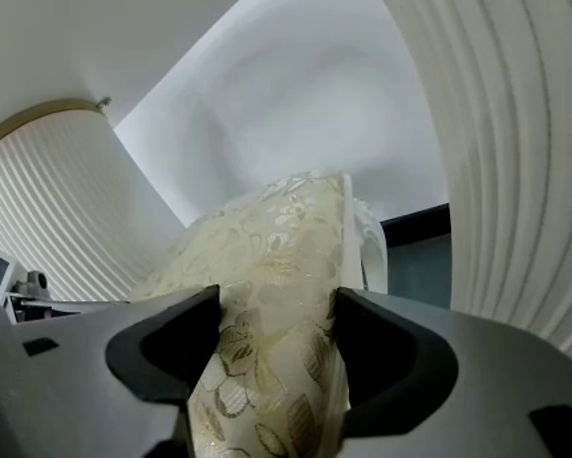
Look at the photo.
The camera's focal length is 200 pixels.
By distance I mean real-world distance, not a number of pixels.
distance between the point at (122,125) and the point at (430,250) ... 108.9 centimeters
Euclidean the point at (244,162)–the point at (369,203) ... 35.4 centimeters
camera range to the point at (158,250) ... 30.9 centimeters
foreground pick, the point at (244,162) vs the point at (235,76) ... The point at (235,76)
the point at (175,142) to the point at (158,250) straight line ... 41.0 centimeters
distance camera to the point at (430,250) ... 47.0 centimeters
